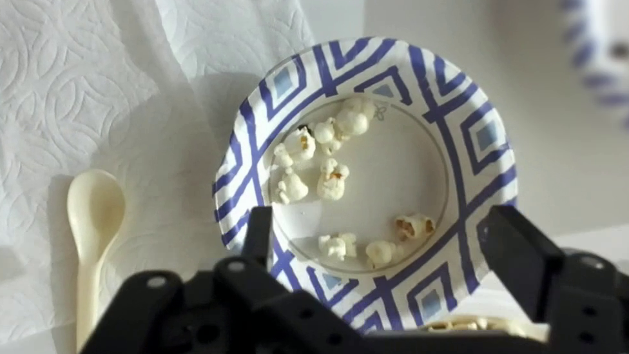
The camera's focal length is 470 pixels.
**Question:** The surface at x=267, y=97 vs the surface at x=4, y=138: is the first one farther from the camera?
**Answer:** No

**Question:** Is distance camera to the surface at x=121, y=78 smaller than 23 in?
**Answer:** Yes

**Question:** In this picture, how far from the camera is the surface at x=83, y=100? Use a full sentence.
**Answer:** In camera coordinates, the surface at x=83, y=100 has a depth of 10.5 in.

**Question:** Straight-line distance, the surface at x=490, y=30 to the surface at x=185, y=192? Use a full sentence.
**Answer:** In the real scene, the surface at x=490, y=30 and the surface at x=185, y=192 are separated by 7.5 in, point to point.

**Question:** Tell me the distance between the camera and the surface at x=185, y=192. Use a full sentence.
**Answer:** From where the picture was taken, the surface at x=185, y=192 is about 10.7 in away.

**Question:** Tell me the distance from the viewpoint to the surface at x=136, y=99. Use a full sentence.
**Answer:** The camera is separated from the surface at x=136, y=99 by 10.5 in.

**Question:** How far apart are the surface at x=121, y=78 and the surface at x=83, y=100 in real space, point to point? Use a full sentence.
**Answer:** The distance from the surface at x=121, y=78 to the surface at x=83, y=100 is 1.0 in.

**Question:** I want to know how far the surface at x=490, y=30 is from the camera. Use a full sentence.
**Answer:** The depth of the surface at x=490, y=30 is 10.0 in.

